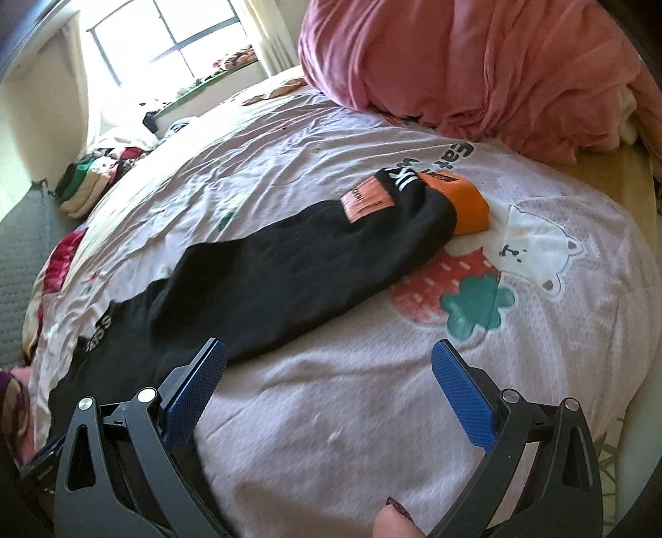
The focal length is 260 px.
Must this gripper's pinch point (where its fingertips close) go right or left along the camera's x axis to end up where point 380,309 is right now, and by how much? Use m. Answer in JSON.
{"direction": "right", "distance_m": 0.033}

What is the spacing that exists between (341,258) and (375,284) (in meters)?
0.039

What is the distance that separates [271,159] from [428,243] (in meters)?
0.314

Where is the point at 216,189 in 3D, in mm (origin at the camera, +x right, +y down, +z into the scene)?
(-185, -136, 375)

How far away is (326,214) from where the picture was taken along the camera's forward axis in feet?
0.753

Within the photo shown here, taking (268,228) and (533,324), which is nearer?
(533,324)

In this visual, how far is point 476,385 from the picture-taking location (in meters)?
0.071

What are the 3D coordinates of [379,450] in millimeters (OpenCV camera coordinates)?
(26, 93, 107)

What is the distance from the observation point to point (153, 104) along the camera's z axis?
1.795 m

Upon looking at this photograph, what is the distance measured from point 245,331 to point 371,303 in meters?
0.094

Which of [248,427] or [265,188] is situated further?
[265,188]

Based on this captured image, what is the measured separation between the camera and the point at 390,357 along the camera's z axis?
0.139 meters

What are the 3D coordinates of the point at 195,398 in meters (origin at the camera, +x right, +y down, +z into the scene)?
(-0.049, 0.046, 0.075)

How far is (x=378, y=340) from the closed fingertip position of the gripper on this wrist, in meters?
0.036

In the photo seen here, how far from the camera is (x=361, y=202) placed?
0.217 metres

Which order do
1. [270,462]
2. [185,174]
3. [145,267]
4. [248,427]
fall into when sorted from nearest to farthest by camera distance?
[270,462] < [248,427] < [145,267] < [185,174]

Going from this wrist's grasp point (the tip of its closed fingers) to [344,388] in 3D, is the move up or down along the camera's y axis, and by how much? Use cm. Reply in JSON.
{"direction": "down", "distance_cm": 2.9}

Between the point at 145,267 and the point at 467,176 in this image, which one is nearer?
the point at 467,176

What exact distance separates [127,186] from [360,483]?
4.601ft

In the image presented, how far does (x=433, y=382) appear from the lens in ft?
0.397

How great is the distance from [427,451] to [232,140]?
62.1 cm

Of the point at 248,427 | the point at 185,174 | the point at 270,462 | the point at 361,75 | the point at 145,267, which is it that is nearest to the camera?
the point at 270,462

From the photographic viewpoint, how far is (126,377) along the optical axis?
0.203m

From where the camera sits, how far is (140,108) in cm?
167.6

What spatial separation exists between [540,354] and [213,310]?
0.823 ft

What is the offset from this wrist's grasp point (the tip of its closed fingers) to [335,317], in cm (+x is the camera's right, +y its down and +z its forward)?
(0.4, -0.6, 3.9)

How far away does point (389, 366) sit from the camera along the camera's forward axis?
13.5cm
